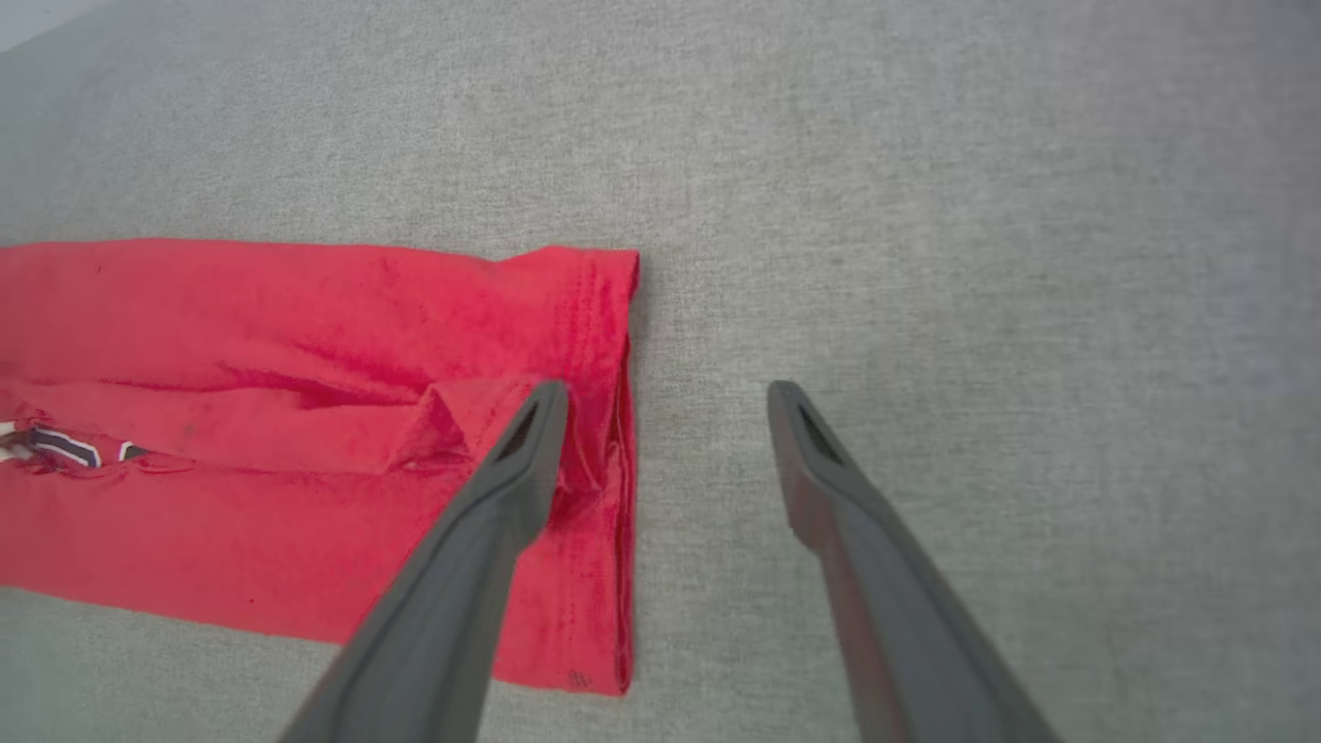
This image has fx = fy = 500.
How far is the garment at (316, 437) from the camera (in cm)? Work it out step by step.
Physical size ≈ 14.1 cm
Endpoints: (312, 638), (320, 247)
Size in the image = √((320 - 312)² + (638 - 247)²) = 391 px
Distance = focal length · physical size / size in the image = 500 · 14.1 / 391 = 18.0 cm
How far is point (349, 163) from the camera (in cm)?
20.9
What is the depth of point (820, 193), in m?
0.160
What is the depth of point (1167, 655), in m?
0.120
